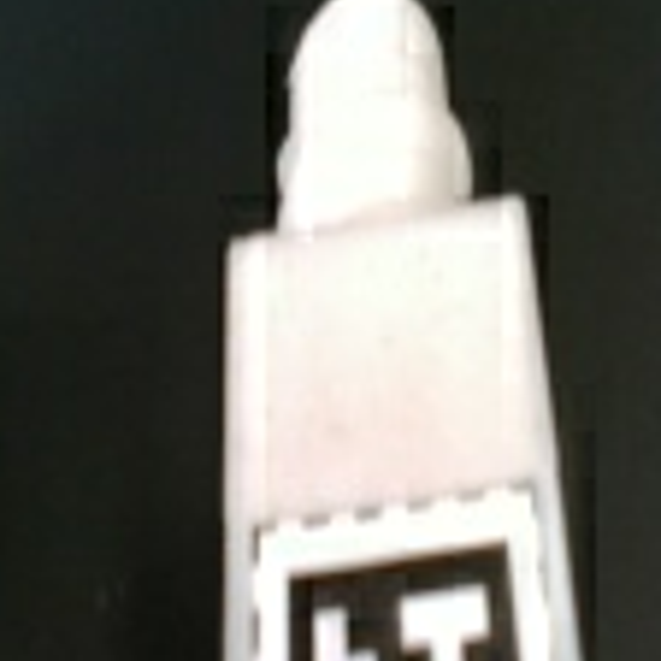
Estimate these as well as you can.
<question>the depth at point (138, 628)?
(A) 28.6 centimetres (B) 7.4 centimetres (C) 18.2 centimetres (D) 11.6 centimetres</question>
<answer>(D)</answer>
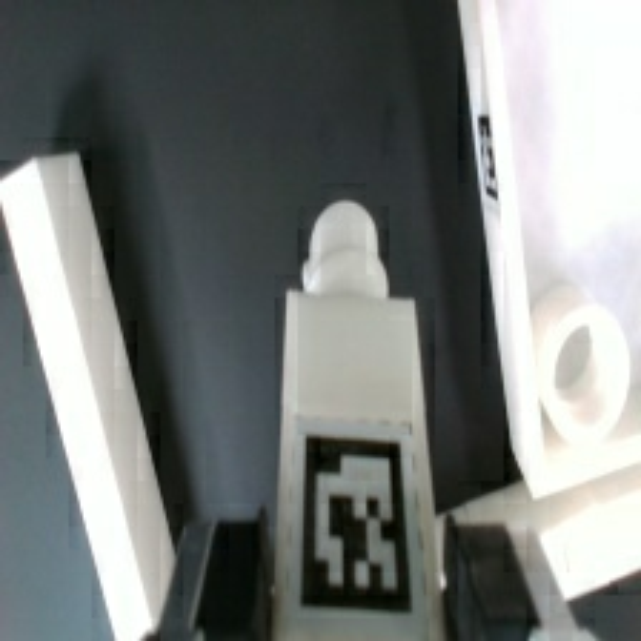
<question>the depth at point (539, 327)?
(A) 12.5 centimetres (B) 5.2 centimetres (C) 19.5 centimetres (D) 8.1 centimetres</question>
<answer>(C)</answer>
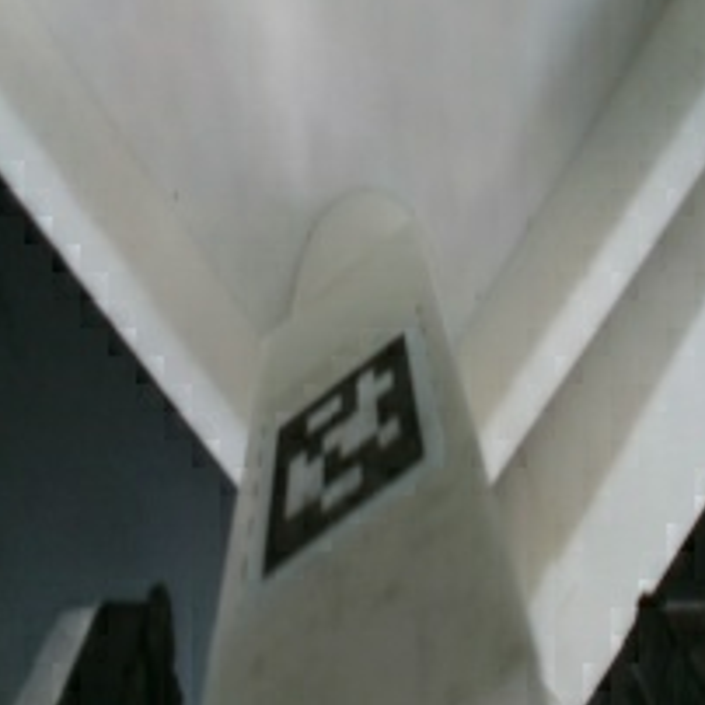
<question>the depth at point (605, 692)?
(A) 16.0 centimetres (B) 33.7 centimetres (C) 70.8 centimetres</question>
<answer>(A)</answer>
